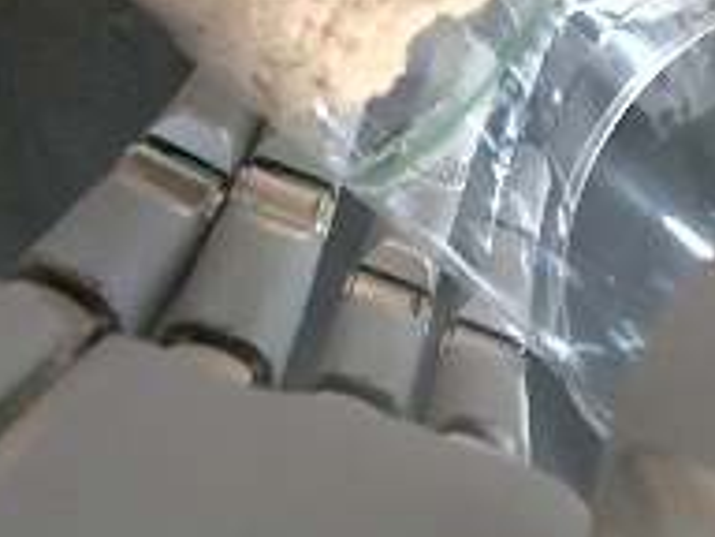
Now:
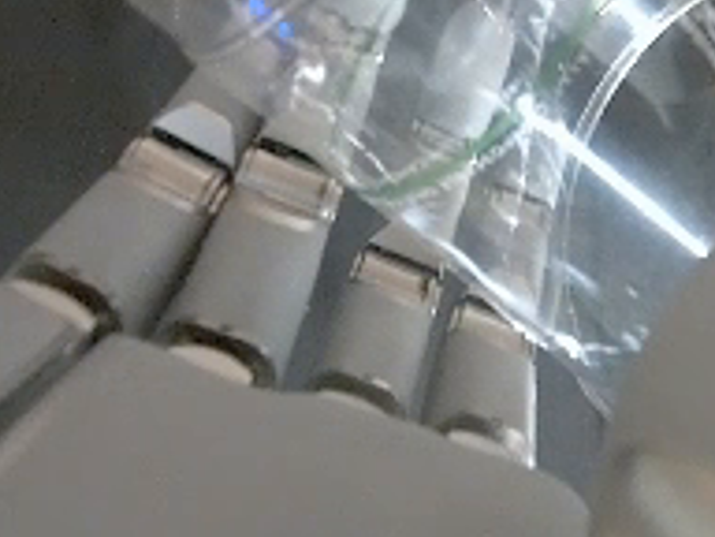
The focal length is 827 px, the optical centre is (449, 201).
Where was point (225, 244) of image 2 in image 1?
moved
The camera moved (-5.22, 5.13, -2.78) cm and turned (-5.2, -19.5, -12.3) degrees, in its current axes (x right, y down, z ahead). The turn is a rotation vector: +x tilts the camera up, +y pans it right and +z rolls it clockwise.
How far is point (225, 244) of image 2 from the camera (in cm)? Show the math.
In image 1: it moved, so can't triangulate
Estimated depth ≈ 11.0 cm
